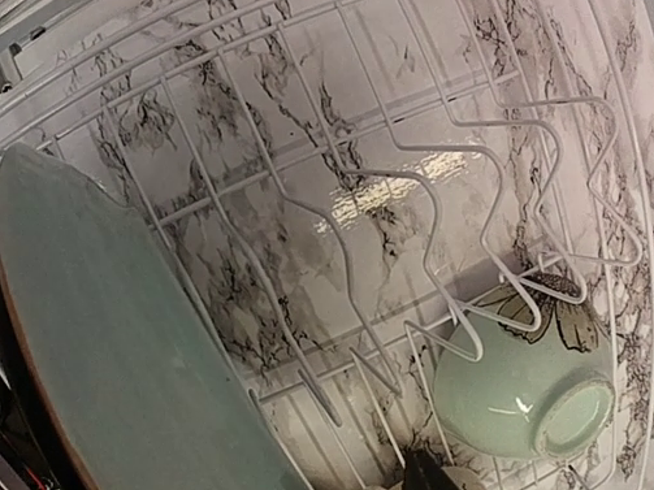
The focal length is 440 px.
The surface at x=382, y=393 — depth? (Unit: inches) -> 10.5 in.
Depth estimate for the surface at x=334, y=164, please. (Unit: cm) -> 22.6 cm.
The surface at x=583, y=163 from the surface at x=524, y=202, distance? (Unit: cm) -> 5.3 cm.
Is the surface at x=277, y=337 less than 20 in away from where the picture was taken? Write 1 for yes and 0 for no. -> 1
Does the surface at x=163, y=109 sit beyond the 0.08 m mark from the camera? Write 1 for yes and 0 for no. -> 1
